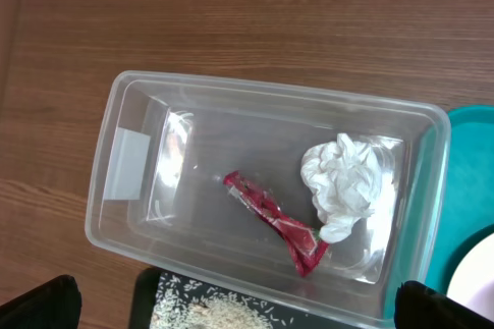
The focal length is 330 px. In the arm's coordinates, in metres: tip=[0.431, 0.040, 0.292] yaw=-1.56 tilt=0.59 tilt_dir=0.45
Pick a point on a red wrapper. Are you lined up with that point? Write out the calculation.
Red wrapper: pixel (307, 248)
Spot straight below the gripper: (307, 226)
Gap right in the picture ≈ -0.001 m
Gap up in the picture ≈ -0.023 m
Picture right, in the arm's axes = (cos(yaw), sin(yaw)) = (cos(-1.56), sin(-1.56)) = (0.011, -1.000)
Picture up, in the arm's axes = (-sin(yaw), cos(yaw)) = (1.000, 0.011)
Move = gap right × picture right + gap up × picture up = -0.001 × (0.011, -1.000) + (-0.023) × (1.000, 0.011) = (-0.023, 0.001) m
Target = tip + move = (0.431, 0.040) + (-0.023, 0.001) = (0.408, 0.041) m
Distance to move = √((-0.023)² + 0.001²) = 0.023 m
Lined up (within 0.02 m)? 0.023 ≥ 0.02, so no
